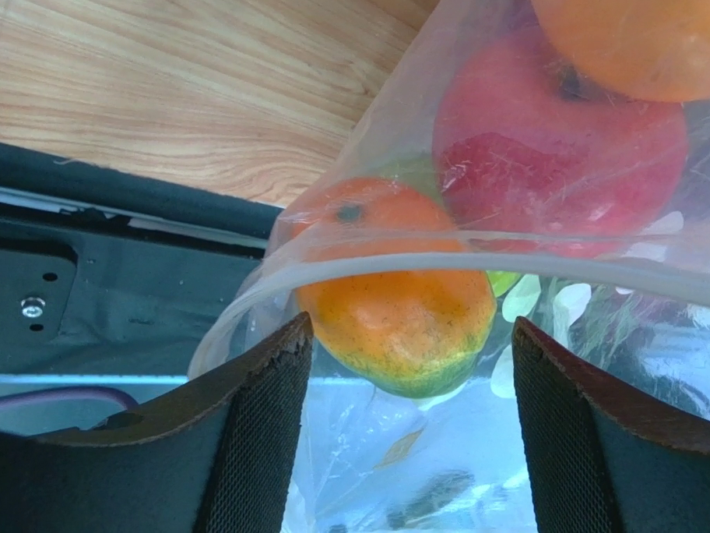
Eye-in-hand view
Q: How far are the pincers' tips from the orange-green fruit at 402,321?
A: 0.4 centimeters
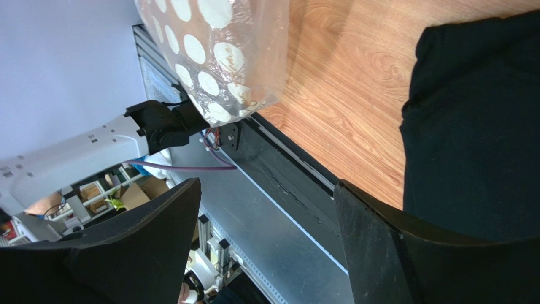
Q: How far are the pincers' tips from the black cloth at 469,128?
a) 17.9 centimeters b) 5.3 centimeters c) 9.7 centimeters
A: a
